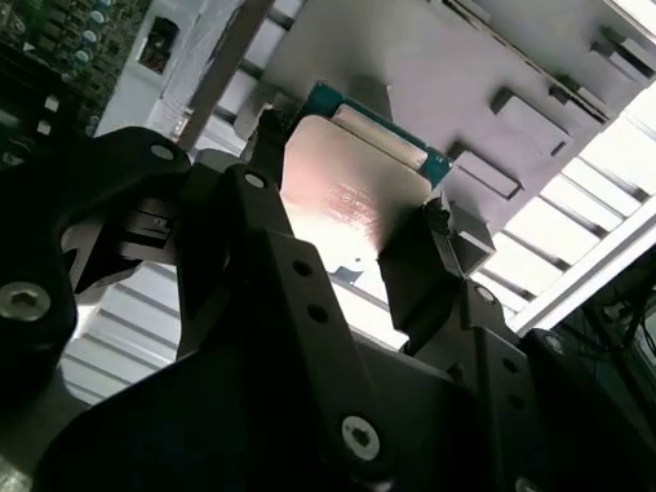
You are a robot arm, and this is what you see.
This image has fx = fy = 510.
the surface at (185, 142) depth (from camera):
36.0 cm
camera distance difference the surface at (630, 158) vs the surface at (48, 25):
7.0 cm
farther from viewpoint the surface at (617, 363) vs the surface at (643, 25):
the surface at (617, 363)
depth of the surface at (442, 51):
33.4 cm
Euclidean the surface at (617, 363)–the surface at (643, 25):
103.0 cm
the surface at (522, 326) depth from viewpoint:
47.4 cm
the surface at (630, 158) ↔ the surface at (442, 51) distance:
16.7 cm
